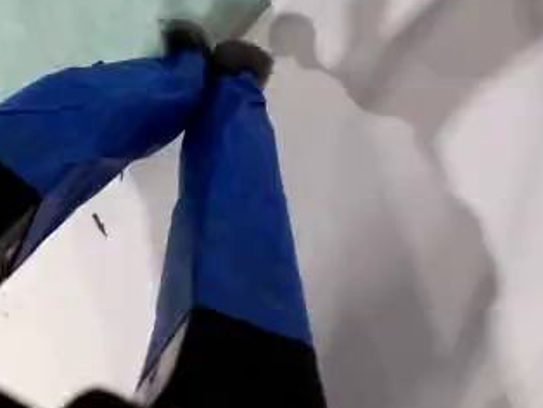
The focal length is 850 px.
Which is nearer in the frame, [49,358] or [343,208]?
[343,208]

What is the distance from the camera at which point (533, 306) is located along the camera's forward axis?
0.592 feet

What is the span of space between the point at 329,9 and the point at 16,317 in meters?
0.128

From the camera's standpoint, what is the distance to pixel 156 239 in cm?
21.6

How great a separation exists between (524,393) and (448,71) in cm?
6.8

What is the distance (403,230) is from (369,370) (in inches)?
1.34

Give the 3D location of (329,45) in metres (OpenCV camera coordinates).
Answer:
(0.013, -0.035, 0.186)

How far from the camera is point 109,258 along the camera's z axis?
8.82 inches

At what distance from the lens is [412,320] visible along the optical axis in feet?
0.629

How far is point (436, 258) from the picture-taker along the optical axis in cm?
18.6

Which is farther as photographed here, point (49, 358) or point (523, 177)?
point (49, 358)

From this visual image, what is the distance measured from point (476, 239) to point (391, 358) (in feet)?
0.112

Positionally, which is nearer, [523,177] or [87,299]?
[523,177]

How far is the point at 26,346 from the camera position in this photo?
0.242 meters

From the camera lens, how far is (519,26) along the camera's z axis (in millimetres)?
170

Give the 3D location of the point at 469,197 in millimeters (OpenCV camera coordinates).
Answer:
(41, -1, 181)

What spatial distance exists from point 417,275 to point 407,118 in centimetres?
3.4

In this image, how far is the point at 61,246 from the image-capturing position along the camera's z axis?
23.0cm

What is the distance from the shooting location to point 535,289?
0.589ft

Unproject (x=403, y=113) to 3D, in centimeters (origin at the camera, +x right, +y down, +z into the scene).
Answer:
(2.8, -1.9, 18.3)
